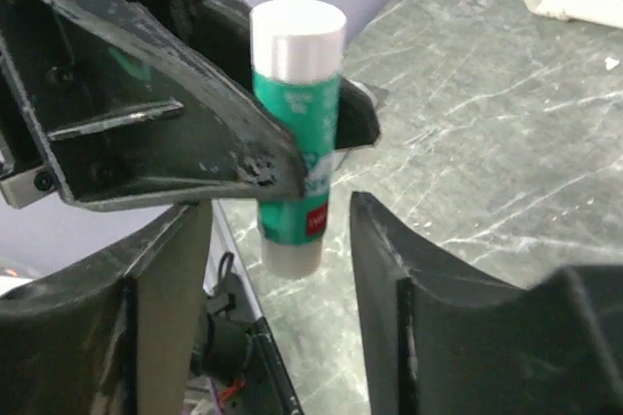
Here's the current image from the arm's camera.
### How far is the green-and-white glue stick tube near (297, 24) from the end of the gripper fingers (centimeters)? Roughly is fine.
6 centimeters.

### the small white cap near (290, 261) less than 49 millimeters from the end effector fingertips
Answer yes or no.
Yes.

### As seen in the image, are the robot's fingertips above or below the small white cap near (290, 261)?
Above.

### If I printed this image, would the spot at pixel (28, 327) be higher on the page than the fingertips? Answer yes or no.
No.

